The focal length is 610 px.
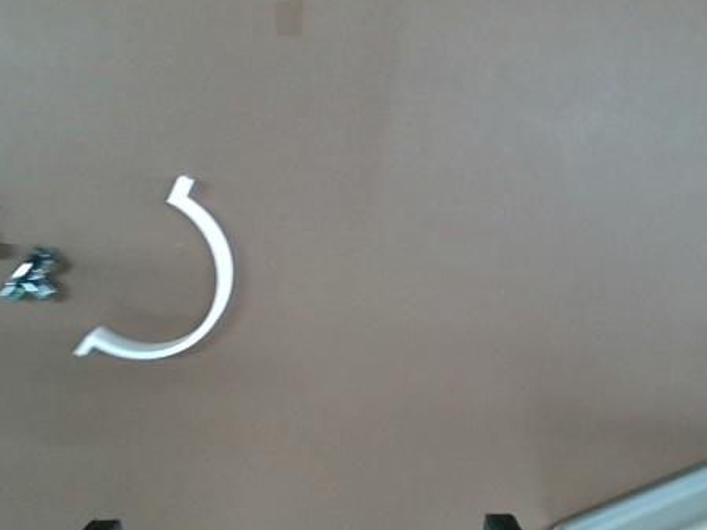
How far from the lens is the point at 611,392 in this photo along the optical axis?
60.7 cm

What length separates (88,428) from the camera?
0.597 meters

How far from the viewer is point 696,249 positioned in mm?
588

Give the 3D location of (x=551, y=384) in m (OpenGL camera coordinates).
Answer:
(0.198, -0.120, -0.604)

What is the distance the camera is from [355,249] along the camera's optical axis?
579 millimetres

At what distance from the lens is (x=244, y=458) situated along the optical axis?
60.6cm

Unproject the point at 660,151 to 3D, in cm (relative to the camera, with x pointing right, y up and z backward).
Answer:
(28.5, 10.5, -57.4)

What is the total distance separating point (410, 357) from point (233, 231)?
20.8cm

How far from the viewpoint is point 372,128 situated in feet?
1.847

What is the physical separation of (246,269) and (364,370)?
15.1 cm

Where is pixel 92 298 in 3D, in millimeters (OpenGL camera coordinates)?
(-250, -32, -578)

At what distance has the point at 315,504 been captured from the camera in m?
0.616

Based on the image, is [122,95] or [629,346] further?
[629,346]

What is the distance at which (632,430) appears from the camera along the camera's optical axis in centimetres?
61.4

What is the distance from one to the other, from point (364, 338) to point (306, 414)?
0.318 feet

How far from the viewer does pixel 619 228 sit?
0.583 meters

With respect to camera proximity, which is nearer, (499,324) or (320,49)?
(320,49)

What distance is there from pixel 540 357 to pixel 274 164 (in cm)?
31.8

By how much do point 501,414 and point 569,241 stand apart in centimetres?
18.3

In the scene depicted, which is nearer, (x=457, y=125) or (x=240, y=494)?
(x=457, y=125)

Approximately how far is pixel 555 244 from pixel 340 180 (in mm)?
212
